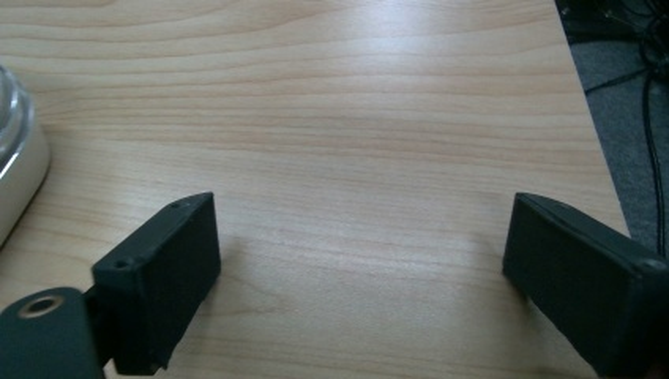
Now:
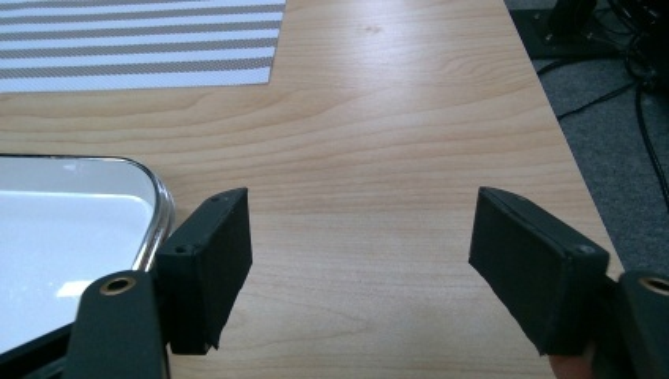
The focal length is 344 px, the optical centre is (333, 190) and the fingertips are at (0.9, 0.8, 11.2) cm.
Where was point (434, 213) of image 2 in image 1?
[397, 164]
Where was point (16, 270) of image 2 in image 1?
out of view
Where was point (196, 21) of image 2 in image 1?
out of view
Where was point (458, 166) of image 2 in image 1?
[438, 107]
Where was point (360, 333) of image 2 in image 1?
[270, 313]
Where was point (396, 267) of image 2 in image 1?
[335, 229]
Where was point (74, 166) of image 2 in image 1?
out of view
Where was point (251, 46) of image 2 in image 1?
out of view
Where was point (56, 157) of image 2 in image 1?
out of view
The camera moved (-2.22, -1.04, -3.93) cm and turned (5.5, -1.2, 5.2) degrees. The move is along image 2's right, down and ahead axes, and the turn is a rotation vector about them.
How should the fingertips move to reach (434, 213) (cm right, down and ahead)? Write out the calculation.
Match in image 1: (397, 164)
Lens distortion: small
Corrected for the turn = (397, 164) rotated by (-5.5, 1.2, -5.2) degrees = (403, 191)
Parallax in x = 403 - 434 = -31 px
Pixels from centre = 403 - 333 = 70 px
Depth = (focal length * move right - pixels from centre * move ahead) / parallax = (344 * (-2.22) - 70 * (-3.93)) / (-31) = (-763.68 - (-275.1)) / (-31) = -488.58 / (-31) = 15.8 cm
Right of the camera = (x - centre x) * depth / focal length = (434 - 333) * 15.8 / 344 = 4.6 cm
Down from the camera = (y - centre y) * depth / focal length = (213 - 190) * 15.8 / 344 = 1.1 cm
From the fingertips = (right, down, depth) - fingertips = (4.6, 1.1, 15.8) - (0.9, 0.8, 11.2) = (3.7, 0.3, 4.6) cm
If I closed now, would that point be between the fingertips? no
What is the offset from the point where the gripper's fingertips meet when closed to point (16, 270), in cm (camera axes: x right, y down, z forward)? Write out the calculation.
Match in image 1: out of view, so can't triangulate
Estimated depth ≈ 14.7 cm
Right of the camera ≈ -13.7 cm
Down from the camera ≈ 3.5 cm
From the fingertips = (right, down, depth) - fingertips = (-13.7, 3.5, 14.7) - (0.9, 0.8, 11.2) = (-14.6, 2.7, 3.5) cm
If I closed now, would that point be between the fingertips? no
